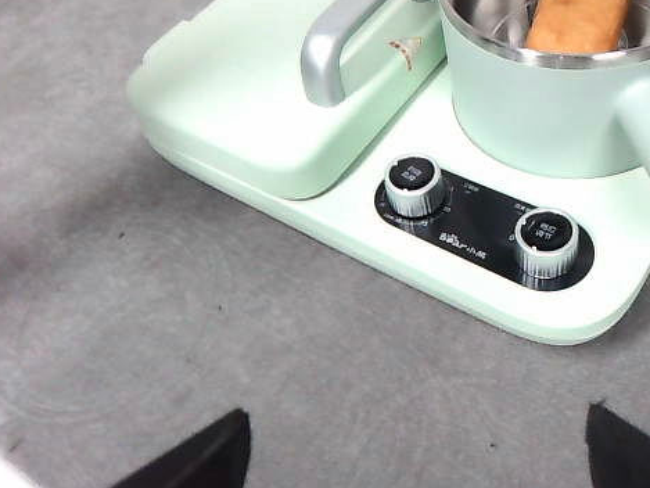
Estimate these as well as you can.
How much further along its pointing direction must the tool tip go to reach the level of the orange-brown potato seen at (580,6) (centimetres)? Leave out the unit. 24.2
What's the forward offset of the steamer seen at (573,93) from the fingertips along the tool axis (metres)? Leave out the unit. 0.218
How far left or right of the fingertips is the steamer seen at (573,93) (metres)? right 0.077
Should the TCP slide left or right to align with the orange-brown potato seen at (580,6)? right
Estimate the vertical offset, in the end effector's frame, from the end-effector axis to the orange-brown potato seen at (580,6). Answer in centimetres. up 8.5
